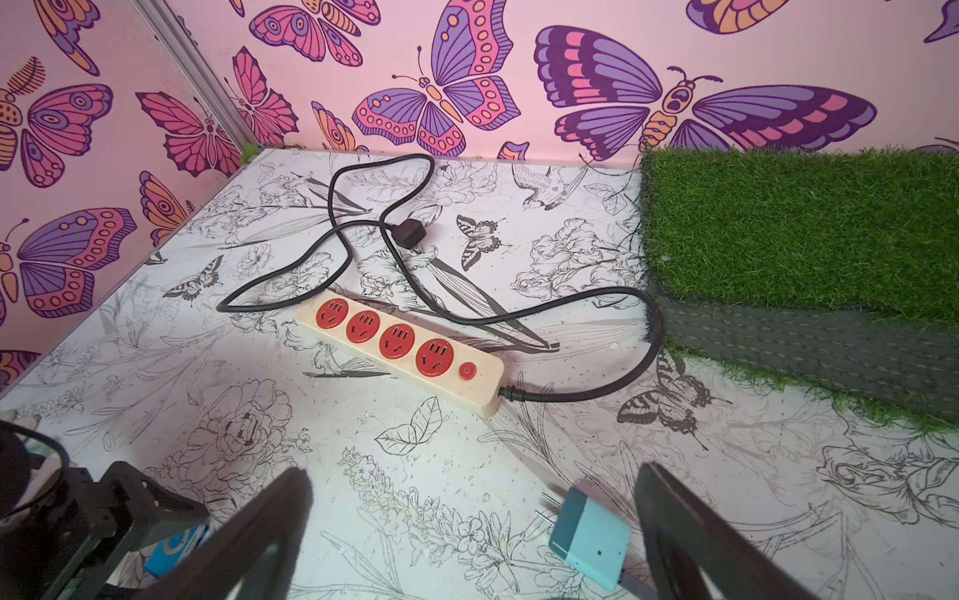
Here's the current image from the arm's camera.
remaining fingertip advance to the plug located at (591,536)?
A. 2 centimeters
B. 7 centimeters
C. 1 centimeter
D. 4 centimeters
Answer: B
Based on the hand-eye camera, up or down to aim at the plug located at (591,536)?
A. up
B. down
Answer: B
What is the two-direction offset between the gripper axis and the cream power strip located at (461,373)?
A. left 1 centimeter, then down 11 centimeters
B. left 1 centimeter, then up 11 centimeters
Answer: A
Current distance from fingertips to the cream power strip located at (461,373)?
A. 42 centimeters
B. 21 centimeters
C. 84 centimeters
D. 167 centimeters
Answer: B
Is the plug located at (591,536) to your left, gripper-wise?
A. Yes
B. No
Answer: B
